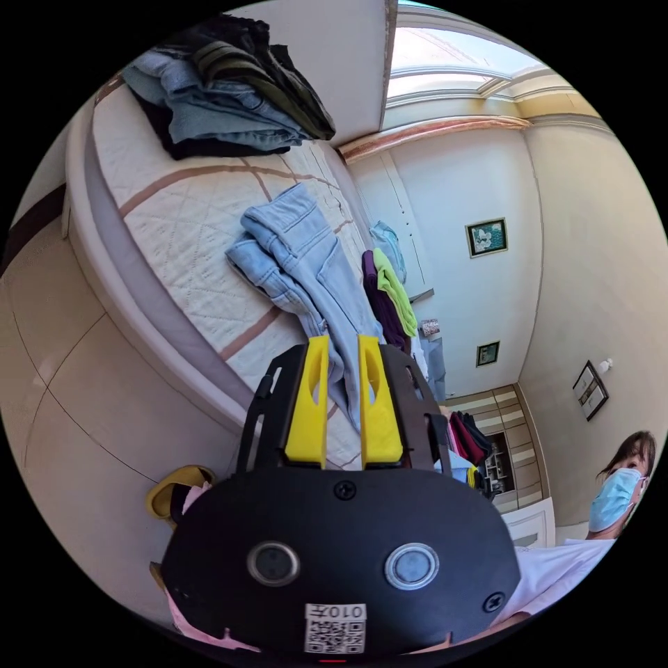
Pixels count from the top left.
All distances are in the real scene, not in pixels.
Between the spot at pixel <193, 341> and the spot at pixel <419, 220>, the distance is 3.02 meters.
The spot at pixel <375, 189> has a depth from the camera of 2.10 meters.
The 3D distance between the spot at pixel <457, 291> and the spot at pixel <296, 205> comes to 3.39 meters.
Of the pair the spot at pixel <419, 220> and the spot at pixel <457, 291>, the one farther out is the spot at pixel <457, 291>.
